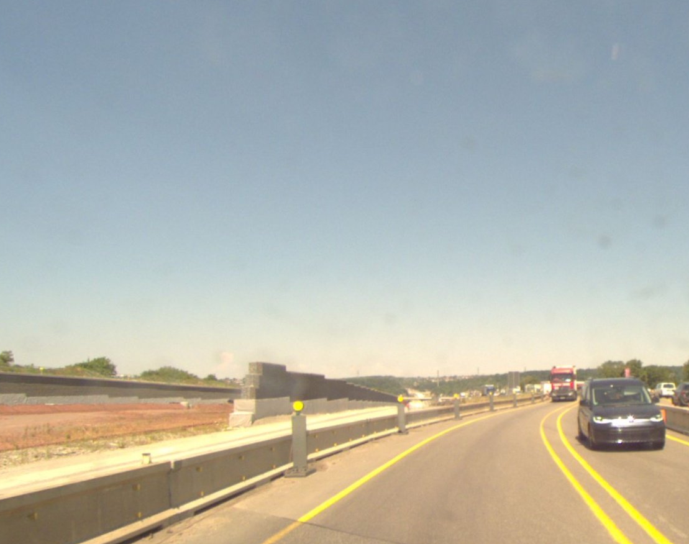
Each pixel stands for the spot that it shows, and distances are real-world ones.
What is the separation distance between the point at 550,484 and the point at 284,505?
4.54m

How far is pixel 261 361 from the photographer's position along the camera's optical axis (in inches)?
1899

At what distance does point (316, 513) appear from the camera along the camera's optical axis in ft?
26.0

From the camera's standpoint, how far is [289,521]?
297 inches

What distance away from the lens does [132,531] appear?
640 centimetres

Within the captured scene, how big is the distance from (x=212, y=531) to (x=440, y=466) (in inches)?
245

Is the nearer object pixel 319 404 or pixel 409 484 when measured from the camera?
pixel 409 484

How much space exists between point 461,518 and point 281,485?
4893 millimetres

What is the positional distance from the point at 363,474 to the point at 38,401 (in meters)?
89.6

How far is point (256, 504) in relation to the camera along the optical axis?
8.97 m

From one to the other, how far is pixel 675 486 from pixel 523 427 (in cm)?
1525

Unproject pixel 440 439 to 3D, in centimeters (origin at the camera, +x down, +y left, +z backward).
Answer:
(566, -331, -1888)

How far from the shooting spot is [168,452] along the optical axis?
20577mm

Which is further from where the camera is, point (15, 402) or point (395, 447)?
point (15, 402)

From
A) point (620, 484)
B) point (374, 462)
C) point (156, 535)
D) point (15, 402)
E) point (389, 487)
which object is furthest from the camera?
point (15, 402)

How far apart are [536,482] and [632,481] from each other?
1.73m

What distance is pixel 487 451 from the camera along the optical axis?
48.4 feet

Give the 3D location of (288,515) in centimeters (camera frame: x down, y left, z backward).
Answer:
(344, 79, -799)

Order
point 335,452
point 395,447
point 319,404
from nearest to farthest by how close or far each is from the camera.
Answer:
point 335,452
point 395,447
point 319,404

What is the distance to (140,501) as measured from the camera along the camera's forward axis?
6877 millimetres

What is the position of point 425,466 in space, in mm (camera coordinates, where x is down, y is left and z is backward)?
(4303, -1822, -12250)

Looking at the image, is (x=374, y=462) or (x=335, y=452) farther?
(x=335, y=452)

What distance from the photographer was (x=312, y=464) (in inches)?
514
